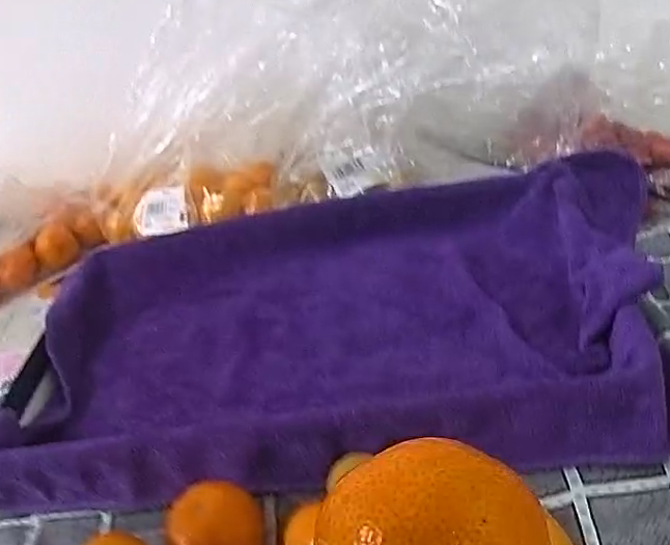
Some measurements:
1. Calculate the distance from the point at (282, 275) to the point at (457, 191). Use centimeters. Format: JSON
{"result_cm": 12.5}
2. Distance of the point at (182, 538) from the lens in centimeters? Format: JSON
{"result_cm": 22.6}
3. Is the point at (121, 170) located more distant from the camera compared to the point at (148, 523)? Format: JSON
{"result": true}
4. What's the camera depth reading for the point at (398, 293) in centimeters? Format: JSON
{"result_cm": 36.8}
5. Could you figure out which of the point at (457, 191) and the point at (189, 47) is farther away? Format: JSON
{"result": "point at (189, 47)"}
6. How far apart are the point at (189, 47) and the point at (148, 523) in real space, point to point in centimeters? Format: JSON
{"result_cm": 36.3}
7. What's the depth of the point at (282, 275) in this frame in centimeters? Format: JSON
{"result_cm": 41.8}
